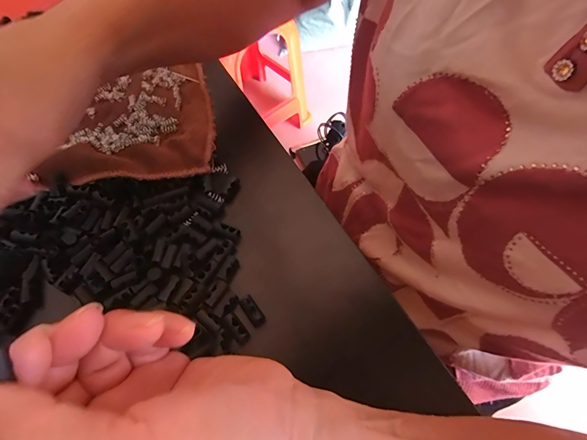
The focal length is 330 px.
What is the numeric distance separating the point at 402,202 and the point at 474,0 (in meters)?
0.140

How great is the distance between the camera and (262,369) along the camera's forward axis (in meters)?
0.145

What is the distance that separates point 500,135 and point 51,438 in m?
0.232

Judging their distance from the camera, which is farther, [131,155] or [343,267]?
[343,267]

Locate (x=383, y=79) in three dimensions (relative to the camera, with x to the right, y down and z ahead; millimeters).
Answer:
(64, -99, 241)

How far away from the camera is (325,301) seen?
16.56 inches

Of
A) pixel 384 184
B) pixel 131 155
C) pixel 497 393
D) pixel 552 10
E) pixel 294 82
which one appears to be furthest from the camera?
pixel 294 82

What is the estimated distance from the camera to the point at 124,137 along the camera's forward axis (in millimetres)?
280

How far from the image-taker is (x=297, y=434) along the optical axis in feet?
0.367

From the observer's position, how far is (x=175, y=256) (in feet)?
0.751

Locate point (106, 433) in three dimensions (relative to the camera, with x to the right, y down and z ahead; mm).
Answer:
(-52, 60, 89)

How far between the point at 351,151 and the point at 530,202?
199 millimetres

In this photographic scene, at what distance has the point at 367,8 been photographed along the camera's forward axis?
267 mm

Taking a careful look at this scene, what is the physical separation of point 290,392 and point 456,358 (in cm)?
23.6

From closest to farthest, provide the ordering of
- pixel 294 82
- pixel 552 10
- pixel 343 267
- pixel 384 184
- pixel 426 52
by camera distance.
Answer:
pixel 552 10 < pixel 426 52 < pixel 384 184 < pixel 343 267 < pixel 294 82

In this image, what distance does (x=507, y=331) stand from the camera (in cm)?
23.8

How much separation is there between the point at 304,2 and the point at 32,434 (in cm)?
36.0

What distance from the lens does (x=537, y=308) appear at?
20.1 cm

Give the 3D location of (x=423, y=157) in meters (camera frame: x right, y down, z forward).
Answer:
(0.087, -0.041, 0.227)

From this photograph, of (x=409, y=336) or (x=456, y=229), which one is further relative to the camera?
(x=409, y=336)

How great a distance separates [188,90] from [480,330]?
33.0cm

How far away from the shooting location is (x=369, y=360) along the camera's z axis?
370 millimetres

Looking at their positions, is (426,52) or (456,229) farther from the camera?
(456,229)
